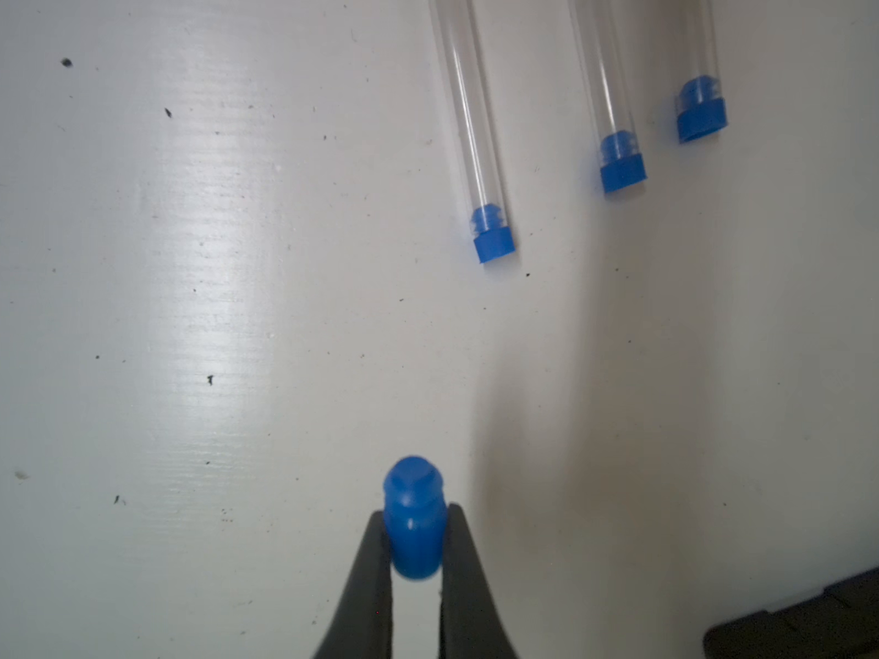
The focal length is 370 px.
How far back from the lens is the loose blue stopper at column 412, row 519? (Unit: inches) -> 3.2 in
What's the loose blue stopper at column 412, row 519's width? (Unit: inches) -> 0.6 in
